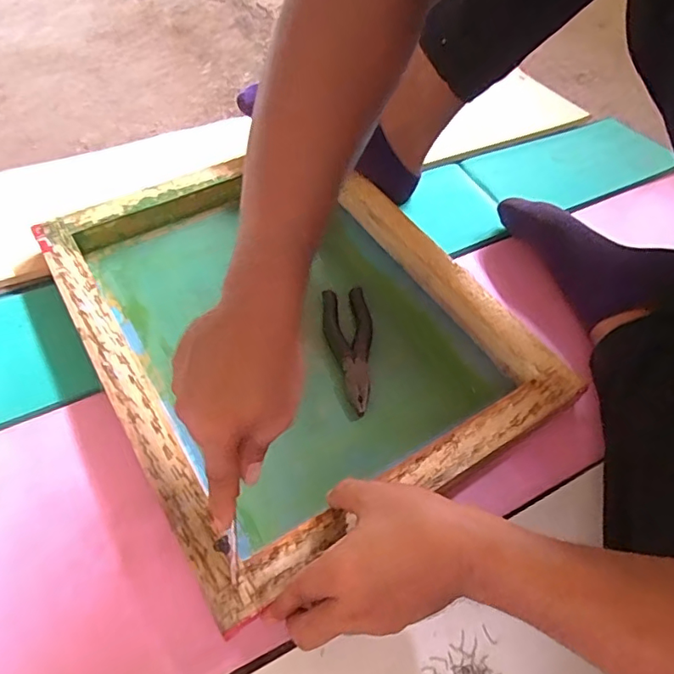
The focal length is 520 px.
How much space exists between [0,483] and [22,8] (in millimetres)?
912

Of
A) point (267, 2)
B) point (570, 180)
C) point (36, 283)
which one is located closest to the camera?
point (36, 283)

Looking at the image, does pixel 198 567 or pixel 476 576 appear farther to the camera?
pixel 198 567

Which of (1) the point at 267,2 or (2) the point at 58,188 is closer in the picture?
(2) the point at 58,188

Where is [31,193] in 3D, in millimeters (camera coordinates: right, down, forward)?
(-419, -196, 714)

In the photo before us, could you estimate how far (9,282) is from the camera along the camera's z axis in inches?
22.15

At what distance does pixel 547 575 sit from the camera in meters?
0.300

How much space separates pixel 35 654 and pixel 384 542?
0.874ft

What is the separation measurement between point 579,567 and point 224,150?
708 mm

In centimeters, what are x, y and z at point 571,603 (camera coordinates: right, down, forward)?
(12.9, 14.6, 28.6)

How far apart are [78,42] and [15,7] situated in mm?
188

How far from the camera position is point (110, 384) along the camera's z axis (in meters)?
0.463

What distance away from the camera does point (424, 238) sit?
588mm

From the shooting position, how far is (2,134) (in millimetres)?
740

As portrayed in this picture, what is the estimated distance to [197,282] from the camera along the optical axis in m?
0.591

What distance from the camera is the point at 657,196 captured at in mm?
675

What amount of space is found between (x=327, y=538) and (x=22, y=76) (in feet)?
2.832

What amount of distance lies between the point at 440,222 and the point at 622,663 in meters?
0.489

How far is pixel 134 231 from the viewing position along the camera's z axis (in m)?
0.604

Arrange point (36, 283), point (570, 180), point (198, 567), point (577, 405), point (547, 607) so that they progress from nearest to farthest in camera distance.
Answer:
point (547, 607) < point (198, 567) < point (577, 405) < point (36, 283) < point (570, 180)

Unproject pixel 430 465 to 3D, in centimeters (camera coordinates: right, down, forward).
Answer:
(7.8, 10.7, 43.4)

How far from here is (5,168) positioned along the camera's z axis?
67.4cm

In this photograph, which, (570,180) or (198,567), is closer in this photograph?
(198,567)
